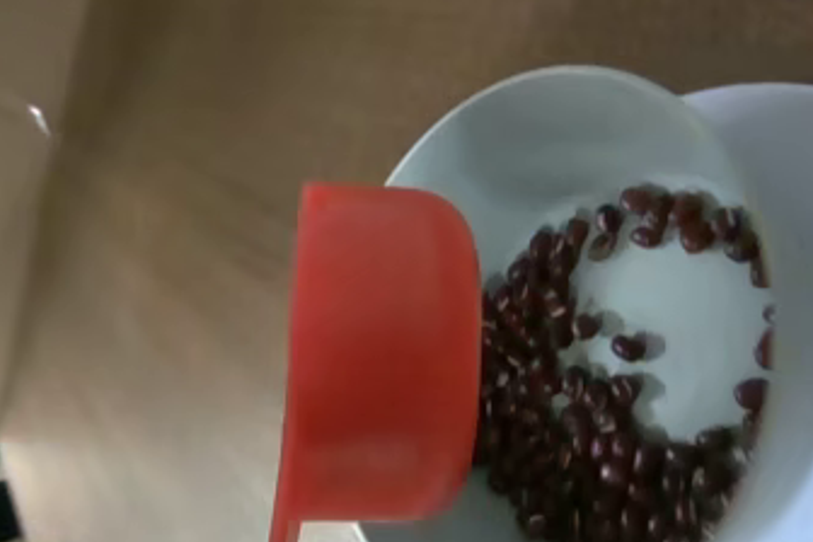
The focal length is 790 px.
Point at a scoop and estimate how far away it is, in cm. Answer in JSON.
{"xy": [385, 272], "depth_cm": 12.7}
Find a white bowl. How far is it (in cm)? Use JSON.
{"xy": [574, 131], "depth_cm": 17.8}
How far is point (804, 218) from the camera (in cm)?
15.5
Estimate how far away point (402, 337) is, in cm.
12.4
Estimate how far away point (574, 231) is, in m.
0.20
